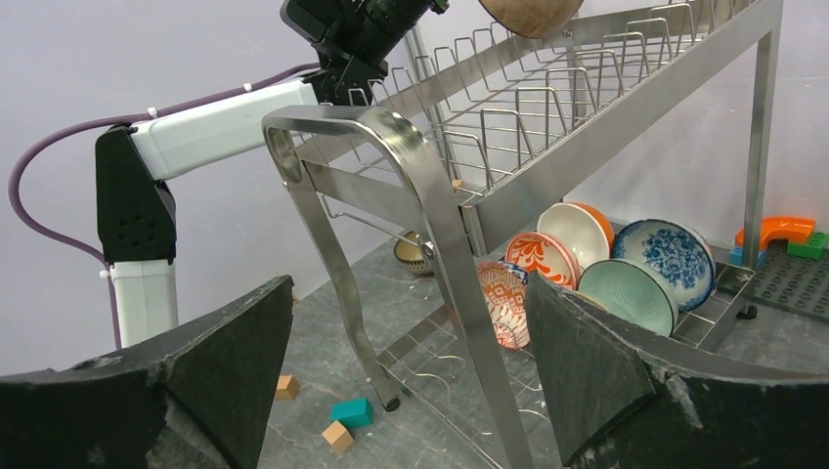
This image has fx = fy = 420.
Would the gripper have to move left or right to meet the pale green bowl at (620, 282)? right
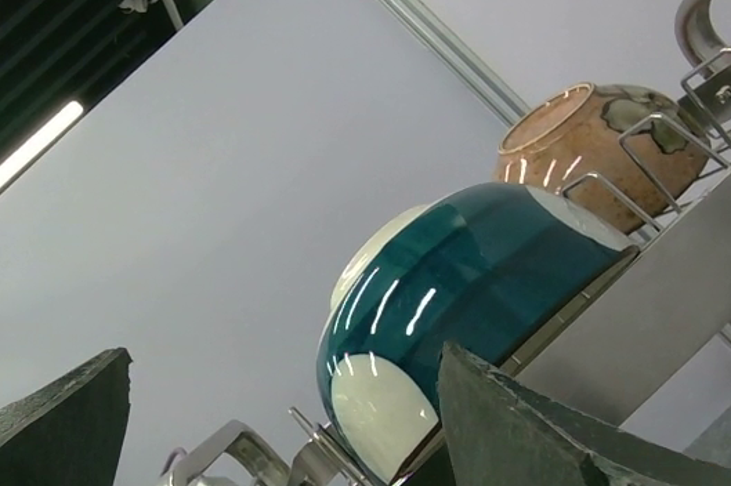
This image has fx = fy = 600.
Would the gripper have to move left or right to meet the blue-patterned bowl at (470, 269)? right
